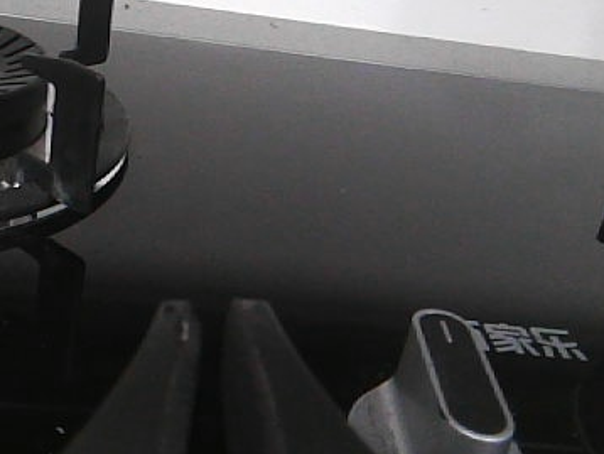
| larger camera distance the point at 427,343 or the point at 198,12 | point at 198,12 |
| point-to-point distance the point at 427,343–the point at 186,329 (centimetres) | 11 |
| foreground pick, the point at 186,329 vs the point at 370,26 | point at 186,329 |
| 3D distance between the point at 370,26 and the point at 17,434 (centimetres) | 47 |
